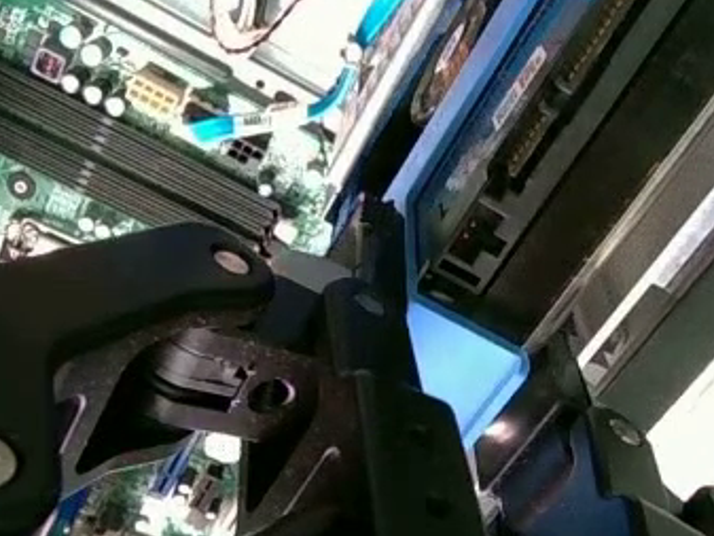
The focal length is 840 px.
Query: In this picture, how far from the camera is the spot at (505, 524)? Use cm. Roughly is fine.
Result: 12 cm.
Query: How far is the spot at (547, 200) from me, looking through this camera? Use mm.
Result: 135 mm.
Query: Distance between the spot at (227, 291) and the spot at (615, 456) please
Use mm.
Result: 57 mm.
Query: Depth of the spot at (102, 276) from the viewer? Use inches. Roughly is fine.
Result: 4 in.
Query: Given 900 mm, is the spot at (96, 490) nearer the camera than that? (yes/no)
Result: Yes.
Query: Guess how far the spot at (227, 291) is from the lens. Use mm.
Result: 103 mm.
